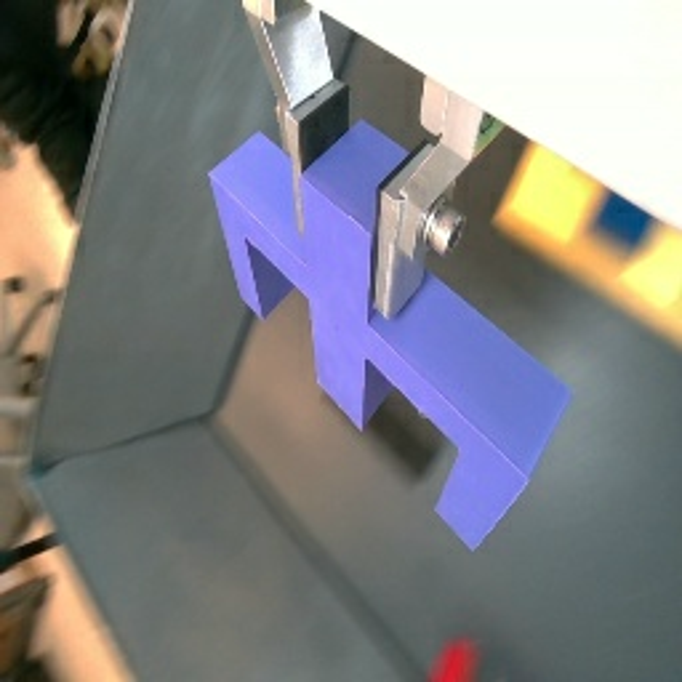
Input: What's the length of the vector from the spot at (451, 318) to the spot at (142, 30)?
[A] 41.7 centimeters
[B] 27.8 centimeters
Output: A
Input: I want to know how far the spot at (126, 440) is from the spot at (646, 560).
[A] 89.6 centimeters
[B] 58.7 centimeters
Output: B
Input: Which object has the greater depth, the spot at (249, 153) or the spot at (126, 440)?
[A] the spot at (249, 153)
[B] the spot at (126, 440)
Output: B
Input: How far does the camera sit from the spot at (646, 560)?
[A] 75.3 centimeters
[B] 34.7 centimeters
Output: B
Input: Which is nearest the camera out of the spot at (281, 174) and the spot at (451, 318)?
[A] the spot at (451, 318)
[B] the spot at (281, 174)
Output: A
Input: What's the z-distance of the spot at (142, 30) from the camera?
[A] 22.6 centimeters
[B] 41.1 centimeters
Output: B
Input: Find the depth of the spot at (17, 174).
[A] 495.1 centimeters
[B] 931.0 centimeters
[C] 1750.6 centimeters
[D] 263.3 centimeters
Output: D
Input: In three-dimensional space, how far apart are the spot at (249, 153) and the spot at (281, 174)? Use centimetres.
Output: 2.0 centimeters
